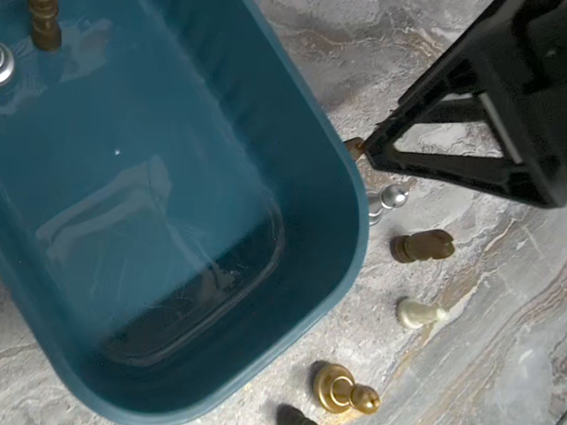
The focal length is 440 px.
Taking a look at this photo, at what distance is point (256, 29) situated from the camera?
225mm

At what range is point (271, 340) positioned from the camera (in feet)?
0.645

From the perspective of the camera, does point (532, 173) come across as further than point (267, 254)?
No

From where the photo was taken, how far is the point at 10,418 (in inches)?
7.51

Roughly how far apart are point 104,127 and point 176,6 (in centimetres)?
8.2

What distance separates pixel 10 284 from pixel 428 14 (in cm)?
33.8

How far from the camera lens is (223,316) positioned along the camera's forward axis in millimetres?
245

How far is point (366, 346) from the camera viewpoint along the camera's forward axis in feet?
0.949

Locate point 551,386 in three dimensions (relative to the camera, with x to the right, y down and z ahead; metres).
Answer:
(0.166, 0.107, 0.344)

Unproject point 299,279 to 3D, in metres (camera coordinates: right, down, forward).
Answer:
(0.005, 0.033, 0.240)

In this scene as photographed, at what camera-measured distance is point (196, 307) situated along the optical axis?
0.242 m

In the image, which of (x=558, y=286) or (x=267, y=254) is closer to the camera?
(x=267, y=254)

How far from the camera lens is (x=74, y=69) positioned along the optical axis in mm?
232

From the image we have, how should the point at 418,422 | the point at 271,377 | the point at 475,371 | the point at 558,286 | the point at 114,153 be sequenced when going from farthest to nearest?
the point at 558,286 → the point at 475,371 → the point at 418,422 → the point at 271,377 → the point at 114,153

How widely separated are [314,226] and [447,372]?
0.133 metres

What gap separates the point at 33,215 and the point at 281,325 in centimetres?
13.8

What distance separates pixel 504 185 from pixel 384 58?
6.02 inches

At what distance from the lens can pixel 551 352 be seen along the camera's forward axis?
349 mm

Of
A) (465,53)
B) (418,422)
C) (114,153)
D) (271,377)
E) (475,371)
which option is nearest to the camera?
(465,53)

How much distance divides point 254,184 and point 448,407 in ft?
0.580

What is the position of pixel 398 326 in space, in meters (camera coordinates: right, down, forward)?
(0.066, 0.066, 0.302)

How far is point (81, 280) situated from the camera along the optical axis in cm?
21.5

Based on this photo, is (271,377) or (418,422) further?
(418,422)
